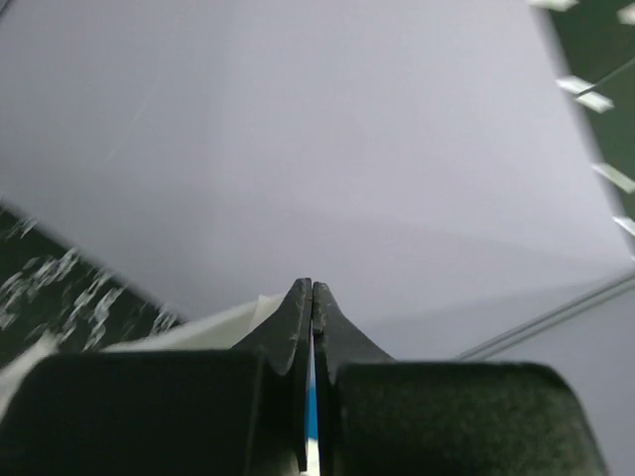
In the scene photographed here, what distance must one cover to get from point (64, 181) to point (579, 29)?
2.916 feet

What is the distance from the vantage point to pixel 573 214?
79.0cm

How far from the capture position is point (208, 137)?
66.4 cm

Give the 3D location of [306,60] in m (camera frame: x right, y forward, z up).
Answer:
(-0.020, 0.596, 0.280)

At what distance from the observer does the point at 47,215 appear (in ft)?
2.453

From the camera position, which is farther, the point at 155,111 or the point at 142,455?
the point at 155,111

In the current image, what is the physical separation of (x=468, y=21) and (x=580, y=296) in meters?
0.723

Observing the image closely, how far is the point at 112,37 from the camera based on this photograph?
56.6cm

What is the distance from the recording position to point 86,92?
0.611 metres

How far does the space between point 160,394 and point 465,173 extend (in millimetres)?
762

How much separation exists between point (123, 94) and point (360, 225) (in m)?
0.480

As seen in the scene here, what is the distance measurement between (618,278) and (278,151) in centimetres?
84.9

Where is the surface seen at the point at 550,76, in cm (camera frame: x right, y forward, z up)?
(37.5, 62.1, 26.8)

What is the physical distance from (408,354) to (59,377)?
109.4cm

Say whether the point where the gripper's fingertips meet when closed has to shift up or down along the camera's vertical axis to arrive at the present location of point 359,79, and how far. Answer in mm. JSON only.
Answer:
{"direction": "up", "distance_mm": 278}

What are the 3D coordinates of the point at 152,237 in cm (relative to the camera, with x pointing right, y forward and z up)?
(-34.0, 78.7, 0.8)

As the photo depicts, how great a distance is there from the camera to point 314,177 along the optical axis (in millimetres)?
716

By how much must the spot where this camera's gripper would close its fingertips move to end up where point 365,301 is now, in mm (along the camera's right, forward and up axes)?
(113, 774, -124)

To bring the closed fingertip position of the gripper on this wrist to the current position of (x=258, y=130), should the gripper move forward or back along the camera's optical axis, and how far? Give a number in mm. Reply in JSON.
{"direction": "forward", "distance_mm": 511}

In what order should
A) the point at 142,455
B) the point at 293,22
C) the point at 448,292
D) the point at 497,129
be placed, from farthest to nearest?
1. the point at 448,292
2. the point at 497,129
3. the point at 293,22
4. the point at 142,455

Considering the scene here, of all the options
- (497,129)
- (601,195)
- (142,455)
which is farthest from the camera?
(601,195)

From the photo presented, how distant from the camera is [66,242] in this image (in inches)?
30.93

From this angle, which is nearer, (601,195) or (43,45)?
(43,45)

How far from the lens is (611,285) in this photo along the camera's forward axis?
916 mm

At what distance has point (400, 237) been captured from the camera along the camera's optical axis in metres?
0.810

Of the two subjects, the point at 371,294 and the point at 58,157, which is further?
the point at 371,294

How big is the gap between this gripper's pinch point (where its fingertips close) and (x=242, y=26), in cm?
54.5
